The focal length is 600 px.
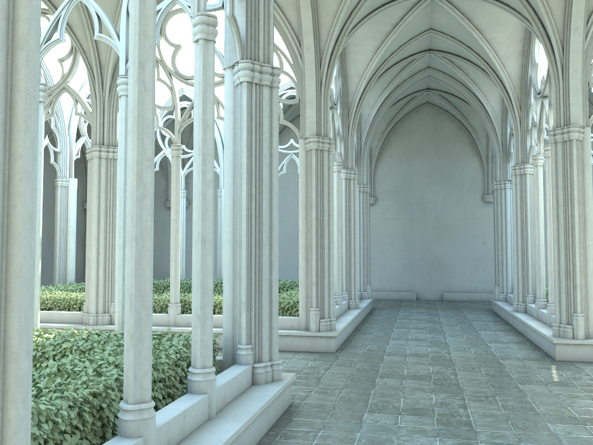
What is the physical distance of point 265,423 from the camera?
612 cm

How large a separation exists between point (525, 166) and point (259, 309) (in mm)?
10444

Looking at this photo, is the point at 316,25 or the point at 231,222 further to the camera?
the point at 316,25

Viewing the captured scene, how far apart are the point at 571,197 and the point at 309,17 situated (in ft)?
18.8

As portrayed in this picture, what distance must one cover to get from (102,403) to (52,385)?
1.25 ft

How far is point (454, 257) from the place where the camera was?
918 inches

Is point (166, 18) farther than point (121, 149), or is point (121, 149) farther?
point (166, 18)

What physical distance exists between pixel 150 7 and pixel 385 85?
1514 cm

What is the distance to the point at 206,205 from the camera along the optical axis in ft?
17.9

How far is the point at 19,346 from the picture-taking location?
2.50 m

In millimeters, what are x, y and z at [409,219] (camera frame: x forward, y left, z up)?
(23736, -4485, 121)

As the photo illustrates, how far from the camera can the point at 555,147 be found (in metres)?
10.8

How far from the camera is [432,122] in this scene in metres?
23.7

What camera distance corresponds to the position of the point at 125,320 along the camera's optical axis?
422cm

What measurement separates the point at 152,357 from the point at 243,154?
259cm

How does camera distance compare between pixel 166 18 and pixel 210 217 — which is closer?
pixel 210 217

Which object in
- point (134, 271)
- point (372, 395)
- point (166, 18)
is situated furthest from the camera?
point (166, 18)

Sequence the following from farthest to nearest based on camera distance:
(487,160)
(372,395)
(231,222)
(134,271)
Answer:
(487,160) → (372,395) → (231,222) → (134,271)

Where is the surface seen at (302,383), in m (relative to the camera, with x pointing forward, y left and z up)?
(8.43, -0.08, -2.27)

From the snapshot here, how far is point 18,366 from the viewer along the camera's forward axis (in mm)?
2500

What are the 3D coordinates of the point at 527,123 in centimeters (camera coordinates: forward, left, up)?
(1505, -578, 249)

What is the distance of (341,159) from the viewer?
15.8 m

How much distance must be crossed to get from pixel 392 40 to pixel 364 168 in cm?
541
